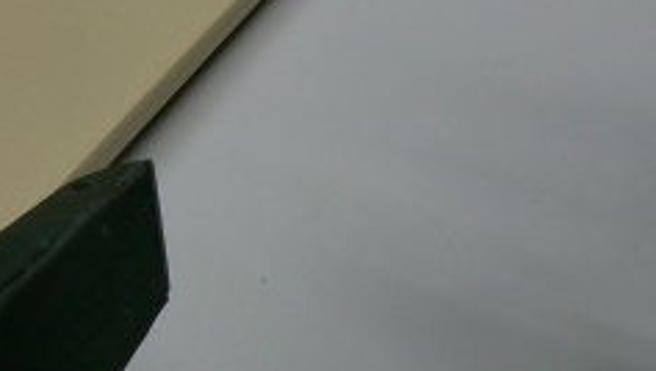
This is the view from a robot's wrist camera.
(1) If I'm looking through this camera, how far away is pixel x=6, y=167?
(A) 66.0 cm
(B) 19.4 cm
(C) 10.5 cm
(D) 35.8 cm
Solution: B
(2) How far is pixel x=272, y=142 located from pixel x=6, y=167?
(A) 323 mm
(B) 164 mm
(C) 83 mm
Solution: C
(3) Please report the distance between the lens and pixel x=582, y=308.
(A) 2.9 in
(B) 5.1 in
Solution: B
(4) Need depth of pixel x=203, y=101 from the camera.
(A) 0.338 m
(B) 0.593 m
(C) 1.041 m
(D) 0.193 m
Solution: D
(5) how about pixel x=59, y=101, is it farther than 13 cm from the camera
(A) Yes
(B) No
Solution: A
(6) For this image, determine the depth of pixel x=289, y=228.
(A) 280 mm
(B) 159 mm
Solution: B
